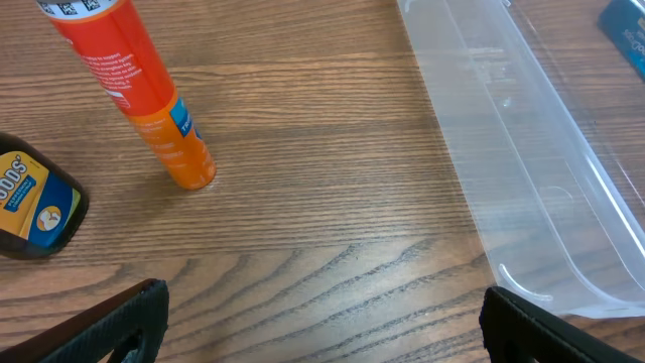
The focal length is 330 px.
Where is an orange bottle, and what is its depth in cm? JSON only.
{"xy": [99, 24], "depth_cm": 11.9}
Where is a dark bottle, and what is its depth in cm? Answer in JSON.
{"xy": [43, 197], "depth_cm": 17.4}
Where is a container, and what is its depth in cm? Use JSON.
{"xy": [536, 86], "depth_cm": 26.1}
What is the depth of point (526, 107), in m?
0.250
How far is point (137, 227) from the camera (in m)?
0.201
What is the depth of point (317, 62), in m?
0.270
